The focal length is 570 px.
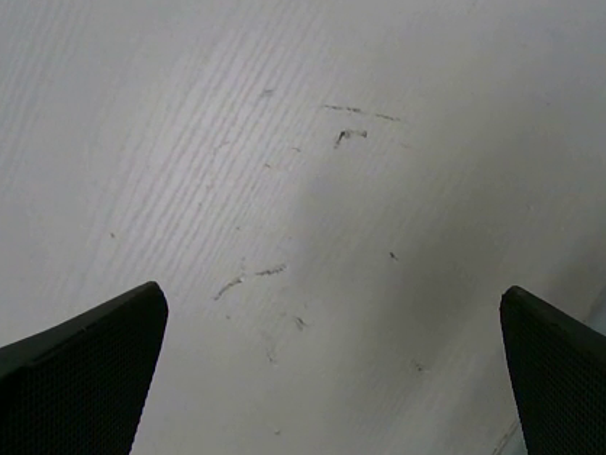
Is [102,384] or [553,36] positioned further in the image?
[553,36]

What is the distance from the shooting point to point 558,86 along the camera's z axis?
221 mm

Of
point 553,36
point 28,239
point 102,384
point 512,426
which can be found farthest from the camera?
point 28,239

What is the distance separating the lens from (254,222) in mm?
252

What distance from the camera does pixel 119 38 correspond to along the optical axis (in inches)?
10.04

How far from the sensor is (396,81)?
233 millimetres

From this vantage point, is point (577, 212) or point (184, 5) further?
point (184, 5)

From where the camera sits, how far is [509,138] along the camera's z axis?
22.7cm

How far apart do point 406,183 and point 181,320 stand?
0.119m

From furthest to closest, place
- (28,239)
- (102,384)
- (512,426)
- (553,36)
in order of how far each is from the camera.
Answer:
1. (28,239)
2. (512,426)
3. (553,36)
4. (102,384)

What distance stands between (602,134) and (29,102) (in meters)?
0.249

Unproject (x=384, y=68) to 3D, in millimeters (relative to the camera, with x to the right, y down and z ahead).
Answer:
(34, -66, 234)

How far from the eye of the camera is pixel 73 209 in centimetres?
26.8

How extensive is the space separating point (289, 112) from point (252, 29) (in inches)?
1.48

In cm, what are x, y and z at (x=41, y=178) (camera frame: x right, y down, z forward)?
(-11.9, -2.2, 27.0)

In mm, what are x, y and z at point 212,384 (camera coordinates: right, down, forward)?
(-41, 72, 265)

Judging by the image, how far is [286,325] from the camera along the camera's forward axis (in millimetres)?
254

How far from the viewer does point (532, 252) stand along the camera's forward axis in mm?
230

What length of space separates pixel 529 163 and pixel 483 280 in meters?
0.053

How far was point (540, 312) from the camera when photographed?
0.389 ft

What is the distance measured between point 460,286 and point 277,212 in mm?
85

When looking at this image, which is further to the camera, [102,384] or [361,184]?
[361,184]

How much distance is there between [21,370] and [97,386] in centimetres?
2.5
